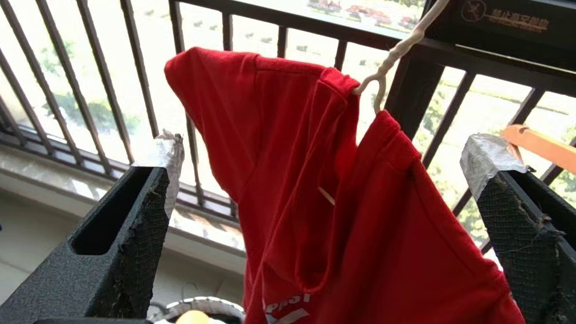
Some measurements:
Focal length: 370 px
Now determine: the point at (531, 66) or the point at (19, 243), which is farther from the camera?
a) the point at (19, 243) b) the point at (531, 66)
a
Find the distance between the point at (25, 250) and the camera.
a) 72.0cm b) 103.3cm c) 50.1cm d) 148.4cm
d
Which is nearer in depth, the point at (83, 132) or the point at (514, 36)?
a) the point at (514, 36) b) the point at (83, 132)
a
